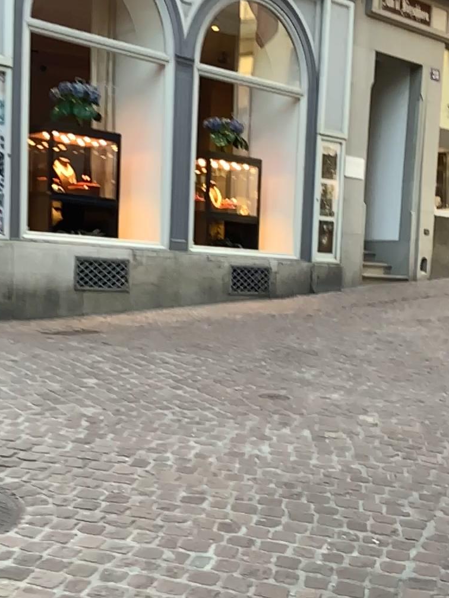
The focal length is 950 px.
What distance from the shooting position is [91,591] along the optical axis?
281 cm

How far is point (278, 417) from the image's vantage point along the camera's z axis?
495 centimetres

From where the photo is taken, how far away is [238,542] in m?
3.28

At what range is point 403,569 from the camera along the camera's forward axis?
3157 millimetres

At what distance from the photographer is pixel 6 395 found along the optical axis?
194 inches

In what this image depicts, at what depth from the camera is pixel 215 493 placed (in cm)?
375
